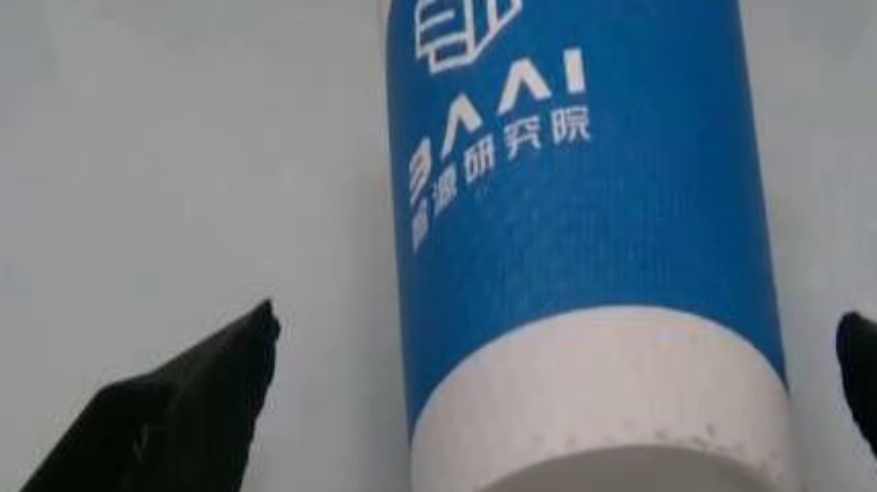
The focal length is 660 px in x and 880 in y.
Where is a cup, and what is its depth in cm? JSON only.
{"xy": [585, 214], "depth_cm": 9.0}
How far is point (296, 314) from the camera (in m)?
0.166
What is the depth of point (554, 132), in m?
0.095
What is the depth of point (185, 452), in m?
0.087
